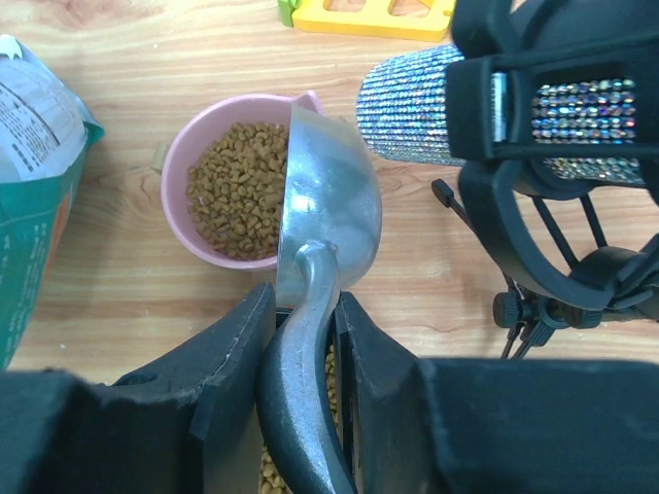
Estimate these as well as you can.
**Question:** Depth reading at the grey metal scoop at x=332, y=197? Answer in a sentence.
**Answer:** Looking through the camera, the grey metal scoop at x=332, y=197 is about 6.3 inches away.

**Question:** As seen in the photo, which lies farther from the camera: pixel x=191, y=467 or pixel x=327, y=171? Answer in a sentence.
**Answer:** Of the two, pixel x=191, y=467 and pixel x=327, y=171, the farther is pixel x=327, y=171.

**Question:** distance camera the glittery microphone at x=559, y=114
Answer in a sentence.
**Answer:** The glittery microphone at x=559, y=114 appears at a camera distance of 3.2 inches.

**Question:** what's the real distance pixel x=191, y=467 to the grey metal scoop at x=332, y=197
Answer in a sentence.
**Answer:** The 3D distance between pixel x=191, y=467 and the grey metal scoop at x=332, y=197 comes to 4.4 inches.

